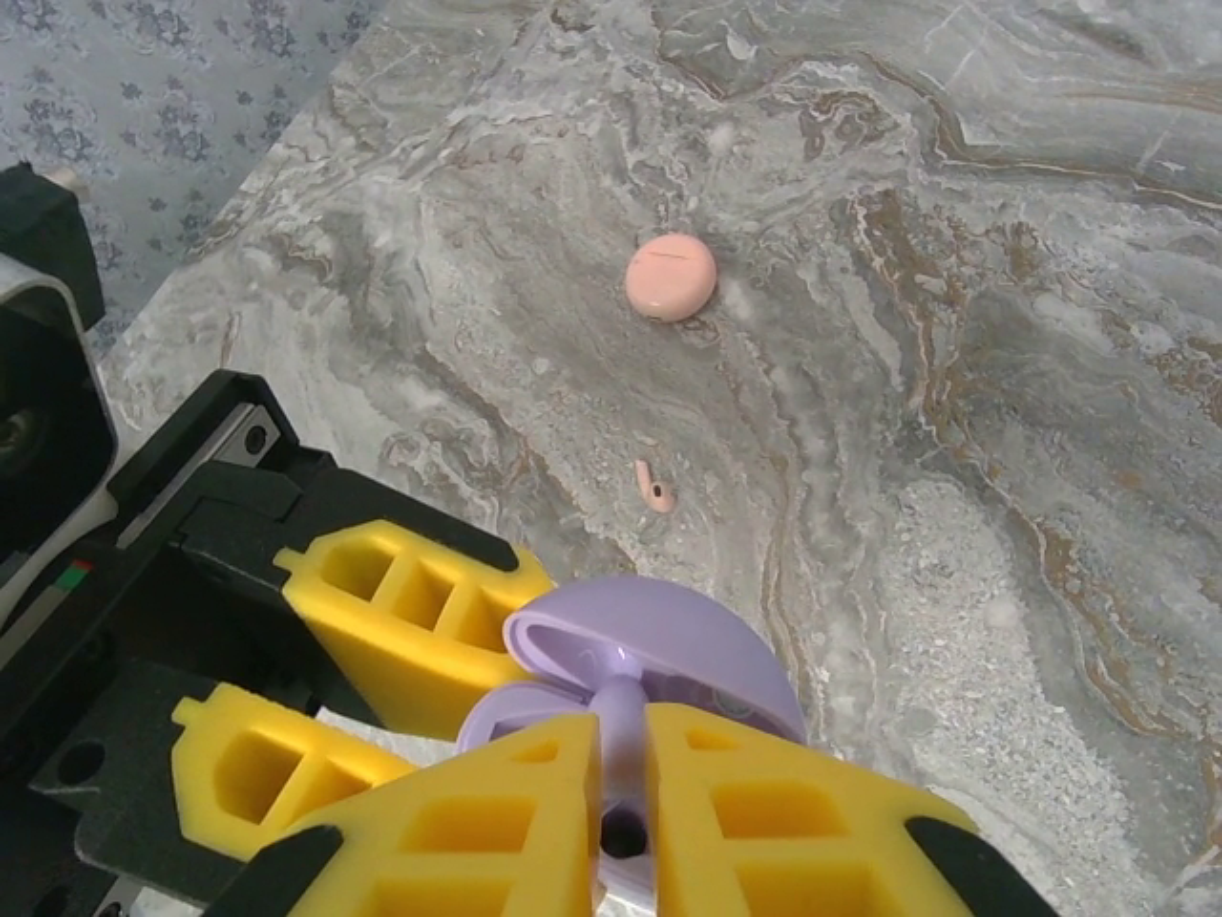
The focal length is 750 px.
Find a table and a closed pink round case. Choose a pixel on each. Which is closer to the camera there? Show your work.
Table: at (993, 383), depth ≈ 33.2 cm
Closed pink round case: at (669, 277), depth ≈ 39.1 cm
Comparison: 33.2 < 39.1
Closer to the camera: table
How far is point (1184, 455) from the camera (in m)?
0.295
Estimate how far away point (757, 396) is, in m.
0.372
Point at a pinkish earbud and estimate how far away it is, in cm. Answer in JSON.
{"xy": [653, 490], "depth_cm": 36.7}
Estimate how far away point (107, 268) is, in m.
0.611
